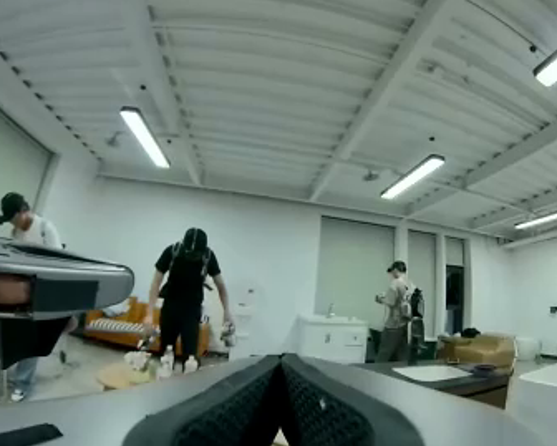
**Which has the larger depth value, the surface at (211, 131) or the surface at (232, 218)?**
The surface at (232, 218)

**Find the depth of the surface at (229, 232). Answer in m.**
3.98 m

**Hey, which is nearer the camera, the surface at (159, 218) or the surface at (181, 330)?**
The surface at (181, 330)

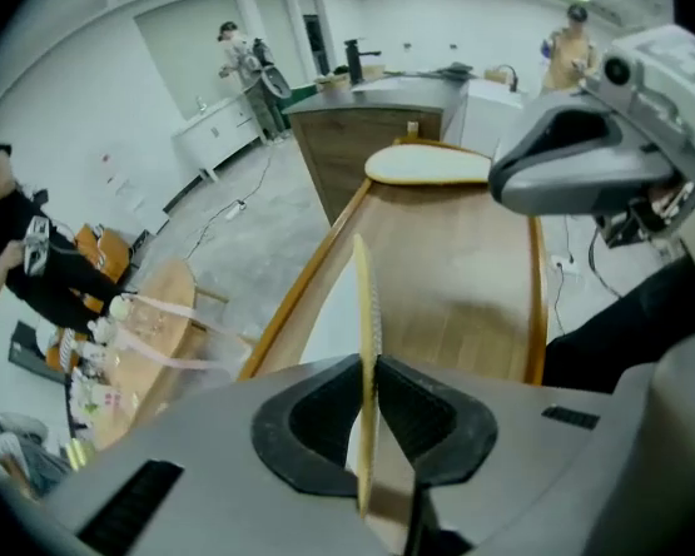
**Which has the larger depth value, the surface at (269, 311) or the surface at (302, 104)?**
The surface at (269, 311)

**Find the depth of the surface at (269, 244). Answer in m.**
1.25 m

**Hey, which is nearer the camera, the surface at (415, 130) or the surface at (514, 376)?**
The surface at (514, 376)

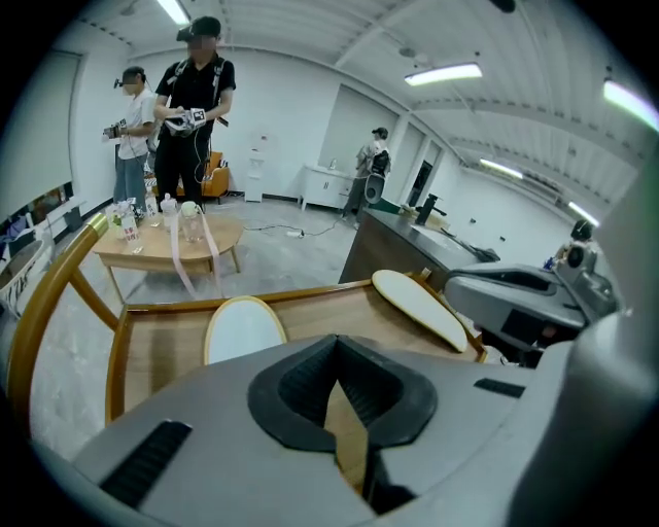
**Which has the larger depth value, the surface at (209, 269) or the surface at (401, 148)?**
The surface at (401, 148)

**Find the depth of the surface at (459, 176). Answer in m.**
3.91 m

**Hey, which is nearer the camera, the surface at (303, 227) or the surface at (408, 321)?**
The surface at (408, 321)

